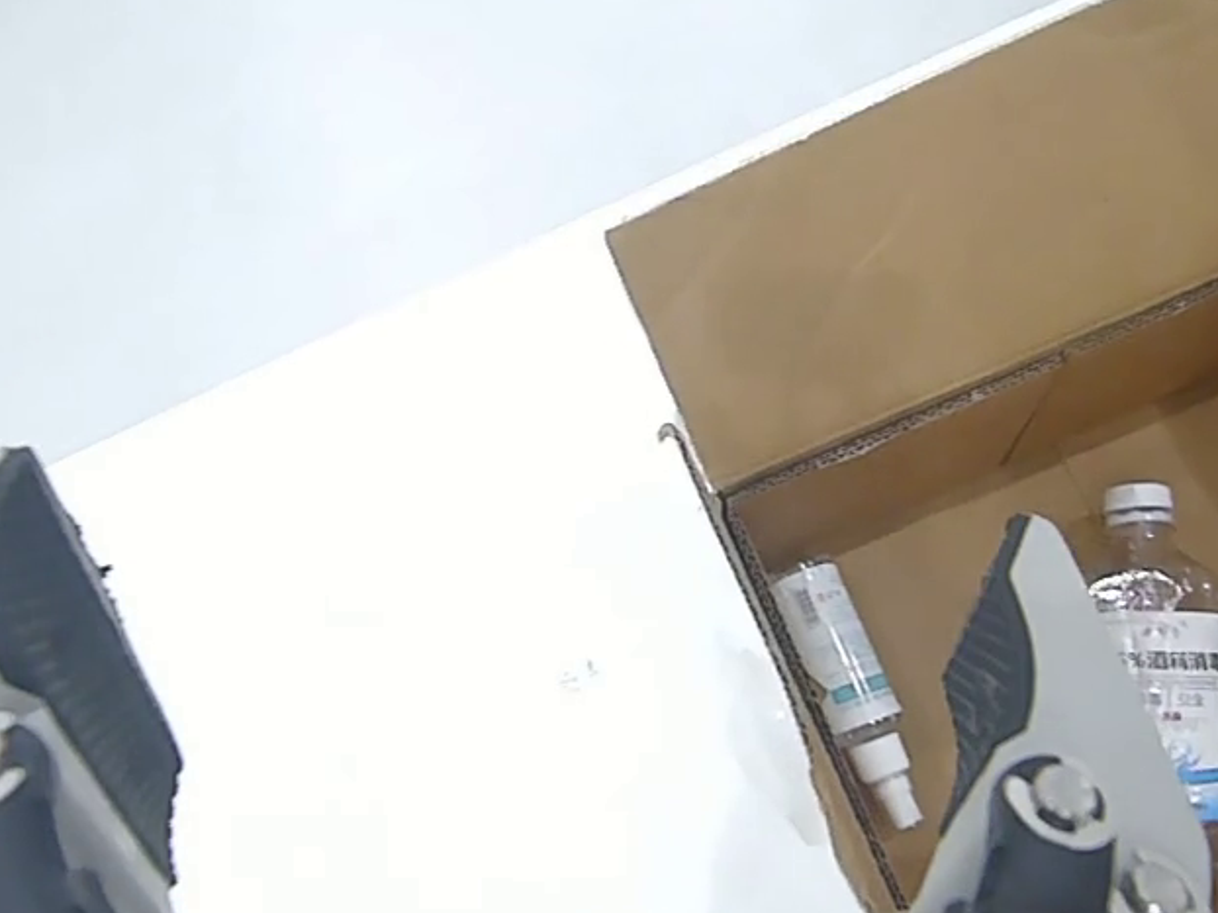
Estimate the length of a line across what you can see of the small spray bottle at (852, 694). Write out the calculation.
Physical span ≈ 13.8 cm
Edge pixels: (795, 567), (913, 827)
Span in the image = sqrt((913 - 795)^2 + (827 - 567)^2) = 286 px
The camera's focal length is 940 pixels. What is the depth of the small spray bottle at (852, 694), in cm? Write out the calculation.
Distance = focal length * physical span / span in the image = 940 * 13.8 / 286 = 45.4 cm
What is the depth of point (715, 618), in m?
0.532
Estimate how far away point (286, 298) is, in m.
1.421
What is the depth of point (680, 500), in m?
0.555
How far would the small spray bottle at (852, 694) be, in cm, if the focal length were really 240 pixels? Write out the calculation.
Distance = focal length * physical span / span in the image = 240 * 13.8 / 286 = 11.6 cm
